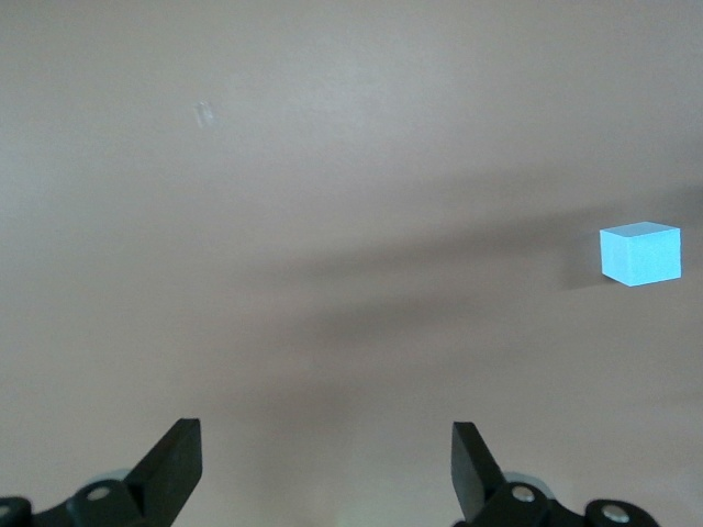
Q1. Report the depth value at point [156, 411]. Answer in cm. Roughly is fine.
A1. Maybe 62 centimeters.

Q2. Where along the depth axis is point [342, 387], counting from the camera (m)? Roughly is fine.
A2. I'd say 0.60 meters.

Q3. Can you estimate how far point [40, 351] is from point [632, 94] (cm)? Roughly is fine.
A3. I get 84 centimeters.

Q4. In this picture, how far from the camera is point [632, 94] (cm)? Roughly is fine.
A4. It's 50 centimeters away.

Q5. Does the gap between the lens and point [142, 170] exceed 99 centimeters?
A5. No

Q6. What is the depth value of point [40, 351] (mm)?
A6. Its depth is about 595 millimeters.

